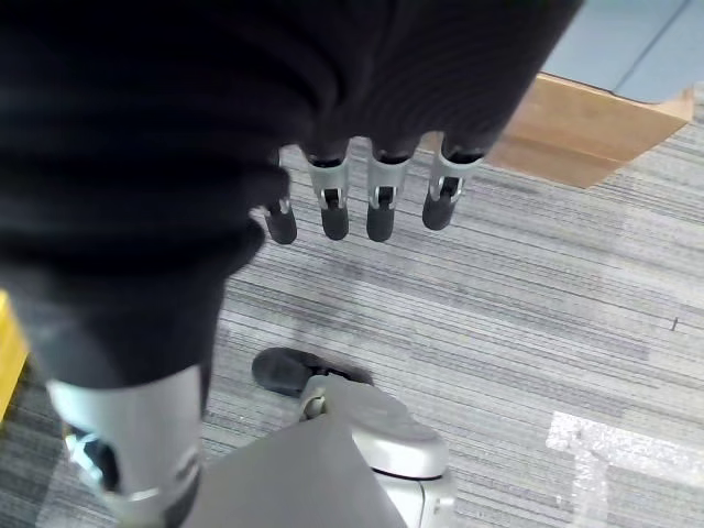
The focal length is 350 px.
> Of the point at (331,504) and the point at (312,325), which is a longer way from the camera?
the point at (312,325)
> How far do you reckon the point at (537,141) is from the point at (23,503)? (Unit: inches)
36.0 inches
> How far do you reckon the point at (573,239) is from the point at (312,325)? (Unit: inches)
17.2 inches
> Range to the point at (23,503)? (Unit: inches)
19.9 inches
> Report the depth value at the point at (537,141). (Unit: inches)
19.3 inches
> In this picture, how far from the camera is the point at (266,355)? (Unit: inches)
20.4 inches
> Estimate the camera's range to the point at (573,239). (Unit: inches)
21.9 inches
